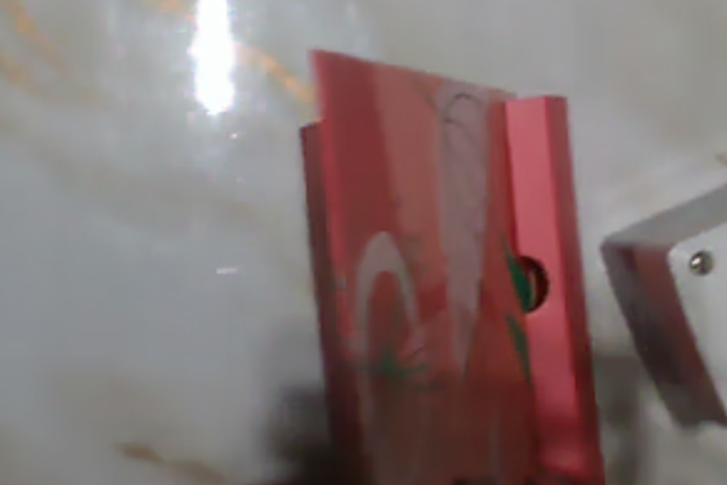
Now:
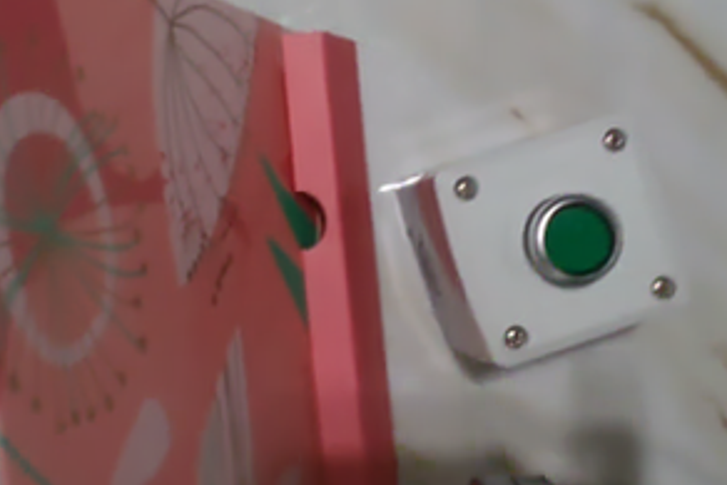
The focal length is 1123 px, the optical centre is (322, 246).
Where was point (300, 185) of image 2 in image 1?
[523, 250]
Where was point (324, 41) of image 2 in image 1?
[546, 105]
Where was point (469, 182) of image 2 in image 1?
[704, 257]
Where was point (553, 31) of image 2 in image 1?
out of view
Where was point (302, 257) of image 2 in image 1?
[526, 321]
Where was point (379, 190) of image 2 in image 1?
[591, 245]
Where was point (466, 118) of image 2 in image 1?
[674, 169]
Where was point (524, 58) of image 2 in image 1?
out of view
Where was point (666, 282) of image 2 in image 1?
out of view
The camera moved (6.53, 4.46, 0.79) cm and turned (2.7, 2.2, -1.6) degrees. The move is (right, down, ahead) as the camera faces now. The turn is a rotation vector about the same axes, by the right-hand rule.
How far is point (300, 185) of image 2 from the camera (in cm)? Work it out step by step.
Match in image 1: (523, 250)
Lens distortion: small
Corrected for the turn = (523, 250) rotated by (-2.7, -2.2, 1.6) degrees = (478, 308)
Parallax in x = 478 - 300 = 178 px
Pixels from centre = 478 - 322 = 156 px
Depth = (focal length * move right - pixels from centre * move ahead) / parallax = (1123 * 6.53 - 156 * 0.79) / 178 = (7333.19 - 123.24) / 178 = 7209.95 / 178 = 40.5 cm
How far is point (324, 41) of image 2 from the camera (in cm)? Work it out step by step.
Match in image 1: (546, 105)
Lens distortion: small
Corrected for the turn = (546, 105) rotated by (-2.7, -2.2, 1.6) degrees = (504, 165)
Parallax in x = 504 - 324 = 180 px
Pixels from centre = 504 - 322 = 182 px
Depth = (focal length * move right - pixels from centre * move ahead) / parallax = (1123 * 6.53 - 182 * 0.79) / 180 = (7333.19 - 143.78) / 180 = 7189.41 / 180 = 39.9 cm
